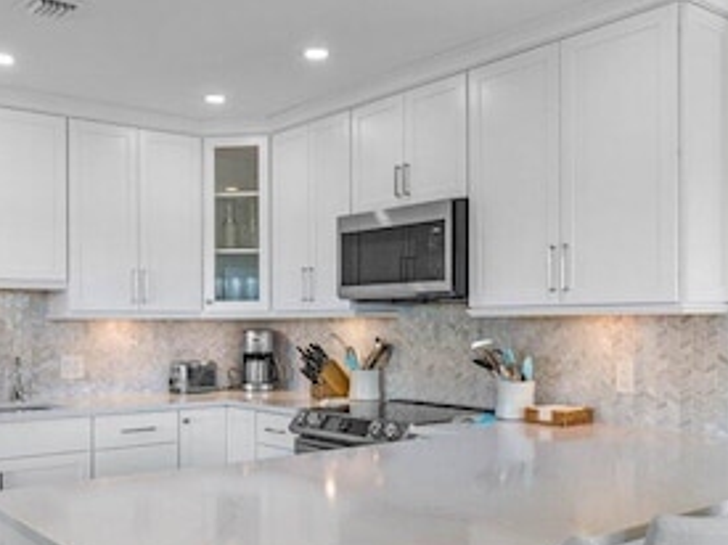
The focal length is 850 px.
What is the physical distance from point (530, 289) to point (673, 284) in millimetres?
581

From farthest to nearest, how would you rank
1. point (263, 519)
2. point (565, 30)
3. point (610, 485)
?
point (565, 30), point (610, 485), point (263, 519)

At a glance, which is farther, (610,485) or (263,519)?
(610,485)

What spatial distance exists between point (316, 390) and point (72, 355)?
52.2 inches

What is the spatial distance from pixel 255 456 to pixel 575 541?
3049mm

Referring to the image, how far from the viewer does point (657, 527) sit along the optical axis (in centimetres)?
146

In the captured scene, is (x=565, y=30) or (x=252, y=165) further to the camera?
(x=252, y=165)

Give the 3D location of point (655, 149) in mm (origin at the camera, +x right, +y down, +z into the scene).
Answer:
(965, -401, 2934)

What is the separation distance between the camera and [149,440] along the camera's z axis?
407 centimetres

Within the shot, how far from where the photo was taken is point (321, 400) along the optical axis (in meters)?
4.43

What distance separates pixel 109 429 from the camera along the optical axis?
3911 mm

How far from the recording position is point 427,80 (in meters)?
3.76

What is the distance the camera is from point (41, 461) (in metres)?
3.69

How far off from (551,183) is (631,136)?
343mm

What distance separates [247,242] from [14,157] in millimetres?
1278

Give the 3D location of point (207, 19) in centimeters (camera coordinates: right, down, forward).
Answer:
(-57, -91, 318)

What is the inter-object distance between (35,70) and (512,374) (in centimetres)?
243

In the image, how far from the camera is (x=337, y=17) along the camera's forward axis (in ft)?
10.4

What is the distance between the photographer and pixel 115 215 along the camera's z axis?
4.41 m

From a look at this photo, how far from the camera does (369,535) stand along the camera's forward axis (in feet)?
5.08

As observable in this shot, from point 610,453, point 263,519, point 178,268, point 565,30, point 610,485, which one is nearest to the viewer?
point 263,519

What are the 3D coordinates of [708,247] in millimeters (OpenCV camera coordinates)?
(1151, -76, 2938)

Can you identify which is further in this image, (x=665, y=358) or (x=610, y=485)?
(x=665, y=358)
